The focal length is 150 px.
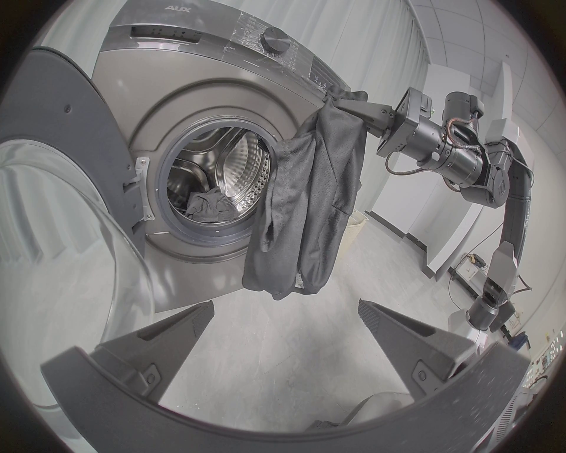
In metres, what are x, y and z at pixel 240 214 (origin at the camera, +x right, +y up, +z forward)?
(-0.146, 0.040, 0.518)

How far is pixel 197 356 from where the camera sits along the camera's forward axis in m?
0.36

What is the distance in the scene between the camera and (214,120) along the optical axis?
237 millimetres

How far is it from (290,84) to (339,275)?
995 millimetres

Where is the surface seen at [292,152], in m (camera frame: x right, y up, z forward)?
(0.010, 0.081, 0.159)

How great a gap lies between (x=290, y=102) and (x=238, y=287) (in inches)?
26.16

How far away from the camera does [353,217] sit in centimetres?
102.3

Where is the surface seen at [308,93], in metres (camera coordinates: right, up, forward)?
(0.061, 0.318, 0.295)

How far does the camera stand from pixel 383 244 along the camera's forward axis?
161.4 centimetres

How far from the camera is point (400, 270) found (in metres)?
1.23

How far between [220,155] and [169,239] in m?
0.38

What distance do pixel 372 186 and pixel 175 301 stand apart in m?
2.30

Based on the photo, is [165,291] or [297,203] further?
[165,291]

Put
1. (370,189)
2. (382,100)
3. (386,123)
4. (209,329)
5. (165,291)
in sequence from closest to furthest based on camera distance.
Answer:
(386,123), (165,291), (209,329), (382,100), (370,189)

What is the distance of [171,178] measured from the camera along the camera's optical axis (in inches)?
18.85

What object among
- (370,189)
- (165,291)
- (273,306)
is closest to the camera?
(165,291)

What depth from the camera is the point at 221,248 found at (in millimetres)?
438

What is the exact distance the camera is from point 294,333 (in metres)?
0.55

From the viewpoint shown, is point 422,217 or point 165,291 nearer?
point 165,291

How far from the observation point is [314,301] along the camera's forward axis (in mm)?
718

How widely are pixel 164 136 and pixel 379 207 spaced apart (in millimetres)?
2760

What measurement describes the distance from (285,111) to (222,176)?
0.39m

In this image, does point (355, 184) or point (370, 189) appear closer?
point (355, 184)
